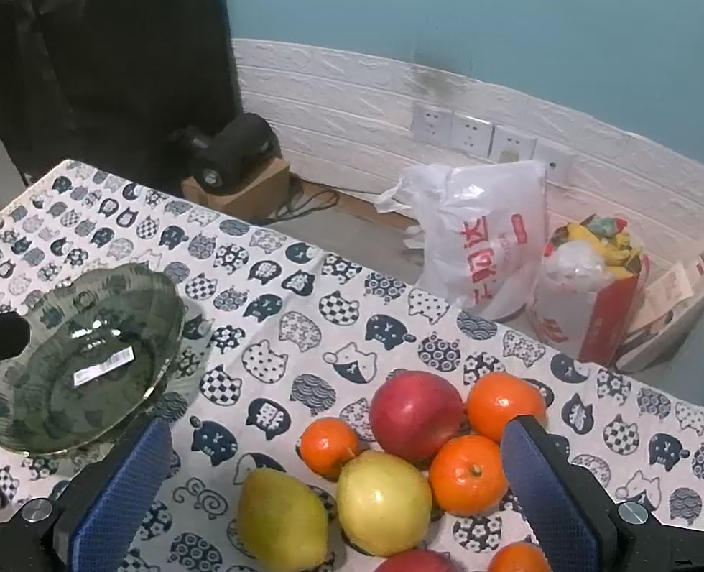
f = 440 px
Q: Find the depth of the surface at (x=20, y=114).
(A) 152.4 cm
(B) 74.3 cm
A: B
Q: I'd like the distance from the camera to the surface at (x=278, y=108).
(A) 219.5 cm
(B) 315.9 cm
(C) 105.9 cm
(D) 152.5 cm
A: C
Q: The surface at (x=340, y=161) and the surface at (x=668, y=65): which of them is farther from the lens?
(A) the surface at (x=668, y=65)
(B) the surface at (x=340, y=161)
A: B
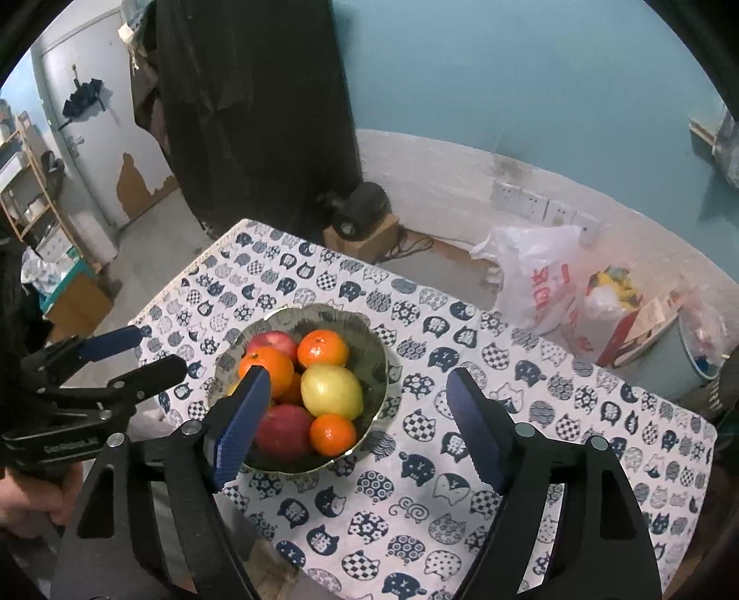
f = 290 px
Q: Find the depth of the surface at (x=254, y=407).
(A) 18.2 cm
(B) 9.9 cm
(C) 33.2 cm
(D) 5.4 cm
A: B
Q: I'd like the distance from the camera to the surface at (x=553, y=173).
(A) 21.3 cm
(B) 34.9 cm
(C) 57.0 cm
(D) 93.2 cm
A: C
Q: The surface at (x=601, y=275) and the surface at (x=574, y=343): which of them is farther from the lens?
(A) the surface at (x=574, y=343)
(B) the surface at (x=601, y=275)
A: A
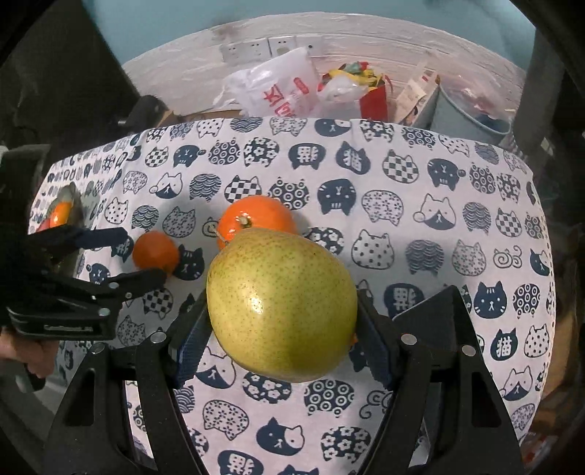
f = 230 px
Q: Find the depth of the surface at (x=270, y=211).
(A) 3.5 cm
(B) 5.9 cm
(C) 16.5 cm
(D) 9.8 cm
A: C
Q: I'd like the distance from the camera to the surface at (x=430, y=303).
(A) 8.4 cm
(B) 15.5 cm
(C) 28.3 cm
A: B
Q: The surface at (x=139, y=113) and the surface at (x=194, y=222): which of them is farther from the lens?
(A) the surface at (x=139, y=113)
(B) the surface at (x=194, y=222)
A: A
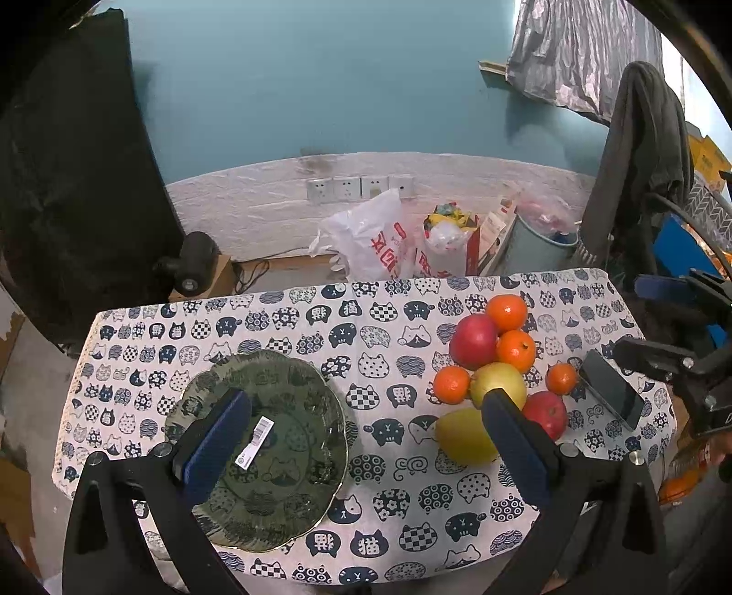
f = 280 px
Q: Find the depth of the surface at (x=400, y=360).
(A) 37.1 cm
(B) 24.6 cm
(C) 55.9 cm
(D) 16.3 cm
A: A
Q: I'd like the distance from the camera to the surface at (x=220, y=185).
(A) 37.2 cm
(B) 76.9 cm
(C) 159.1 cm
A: B
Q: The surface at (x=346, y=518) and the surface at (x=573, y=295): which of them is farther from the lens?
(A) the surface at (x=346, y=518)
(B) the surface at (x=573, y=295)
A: B
